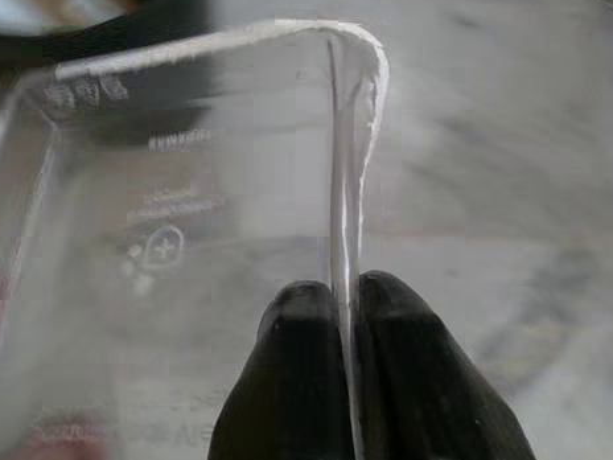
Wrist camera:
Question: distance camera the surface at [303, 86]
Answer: around 0.136m

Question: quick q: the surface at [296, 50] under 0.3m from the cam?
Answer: yes

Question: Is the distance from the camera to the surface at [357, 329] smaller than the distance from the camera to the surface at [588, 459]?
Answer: yes

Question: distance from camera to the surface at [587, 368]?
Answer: around 0.668m

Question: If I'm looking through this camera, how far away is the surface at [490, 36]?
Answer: around 0.840m

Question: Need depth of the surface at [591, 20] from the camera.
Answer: around 0.850m

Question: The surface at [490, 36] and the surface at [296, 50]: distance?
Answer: around 0.803m

